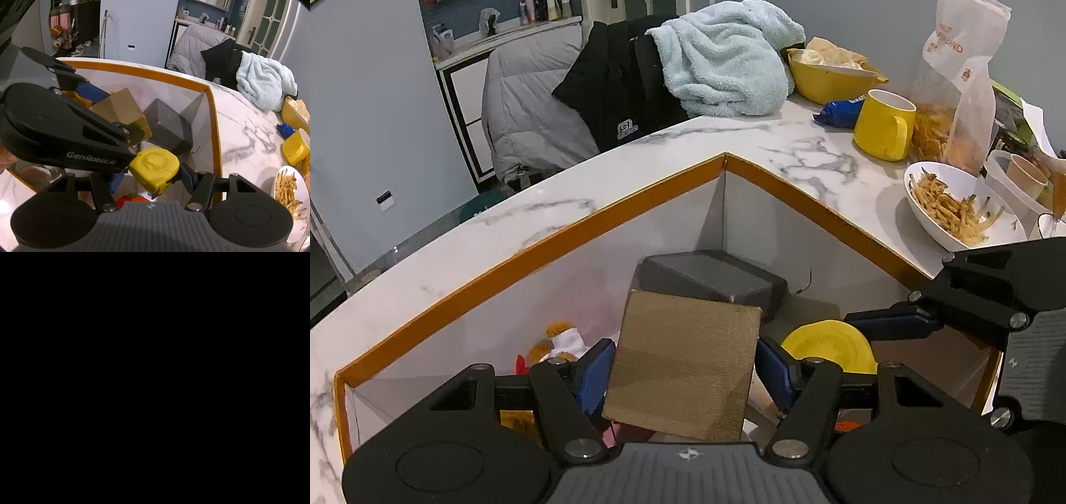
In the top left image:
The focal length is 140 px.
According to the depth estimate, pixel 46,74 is 8.9 cm from the camera.
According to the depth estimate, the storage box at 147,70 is 21.7 cm from the camera.
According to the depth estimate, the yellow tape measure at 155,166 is 13.3 cm from the camera.
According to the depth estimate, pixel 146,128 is 16.2 cm from the camera.
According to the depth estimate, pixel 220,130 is 32.1 cm from the camera.
